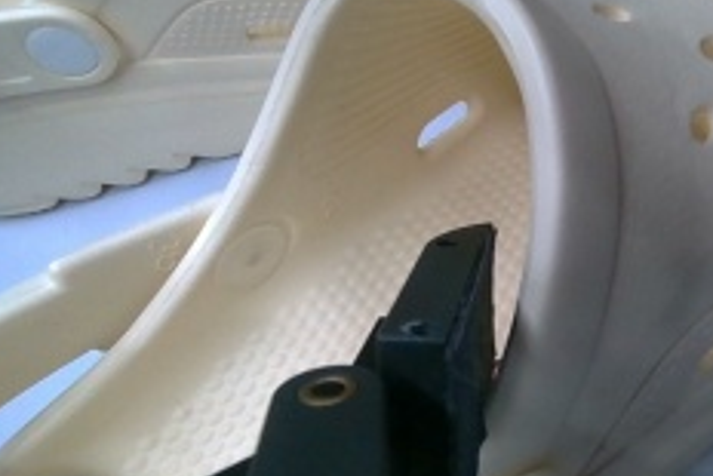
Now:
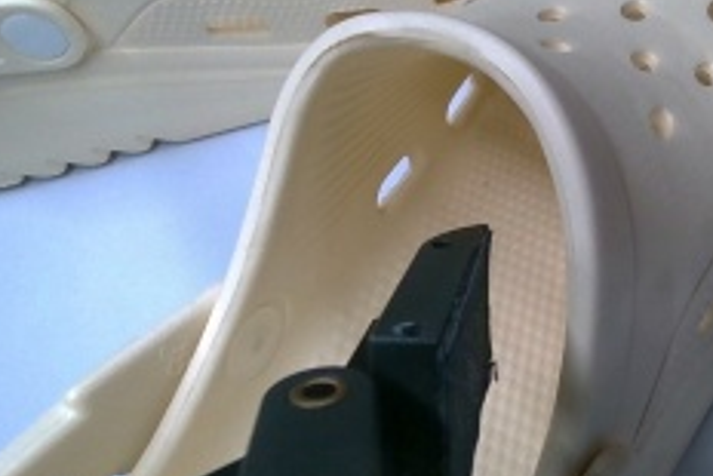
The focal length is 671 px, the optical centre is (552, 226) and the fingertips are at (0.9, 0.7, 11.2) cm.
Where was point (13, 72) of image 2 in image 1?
[42, 89]
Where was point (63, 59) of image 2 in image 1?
[93, 74]
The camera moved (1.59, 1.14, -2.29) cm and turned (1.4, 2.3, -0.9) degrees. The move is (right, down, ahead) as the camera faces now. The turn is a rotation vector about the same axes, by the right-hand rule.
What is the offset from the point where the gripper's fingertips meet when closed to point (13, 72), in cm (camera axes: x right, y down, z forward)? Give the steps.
Match in image 1: (42, 89)
Lens distortion: small, but there's too little parallax to triangulate reliably
Depth: about 20.2 cm
Right of the camera: about -16.4 cm
Down from the camera: about -4.7 cm
From the fingertips = (right, down, depth) - fingertips = (-16.4, -4.7, 20.2) - (0.9, 0.7, 11.2) = (-17.3, -5.4, 9.0) cm
Would closing now pinch that exact spot? no
